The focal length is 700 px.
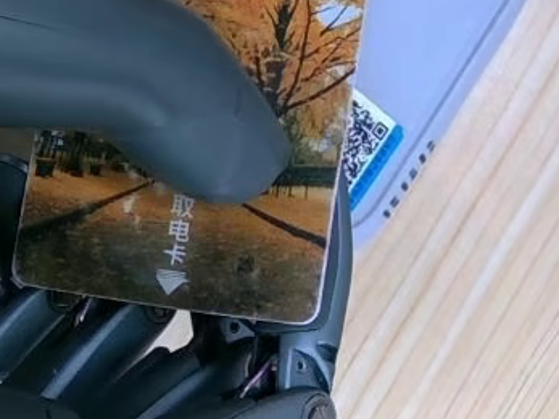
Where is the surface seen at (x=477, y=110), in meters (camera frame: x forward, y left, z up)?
(0.216, -0.060, 0.030)

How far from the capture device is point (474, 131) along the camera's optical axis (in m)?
0.216

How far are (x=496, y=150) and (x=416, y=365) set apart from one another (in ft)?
0.237

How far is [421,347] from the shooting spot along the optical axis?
0.221m

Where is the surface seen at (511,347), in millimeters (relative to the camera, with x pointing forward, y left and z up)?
(234, -78, -47)

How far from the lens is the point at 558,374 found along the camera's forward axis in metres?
0.242

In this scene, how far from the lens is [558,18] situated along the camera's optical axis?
221 millimetres

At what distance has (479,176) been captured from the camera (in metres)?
0.220

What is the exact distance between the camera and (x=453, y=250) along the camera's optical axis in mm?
220

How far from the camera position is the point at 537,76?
22.1 centimetres

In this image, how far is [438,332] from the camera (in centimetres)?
22.3

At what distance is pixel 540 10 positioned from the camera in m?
0.219

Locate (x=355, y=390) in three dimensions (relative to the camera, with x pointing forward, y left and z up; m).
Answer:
(0.214, -0.024, -0.057)
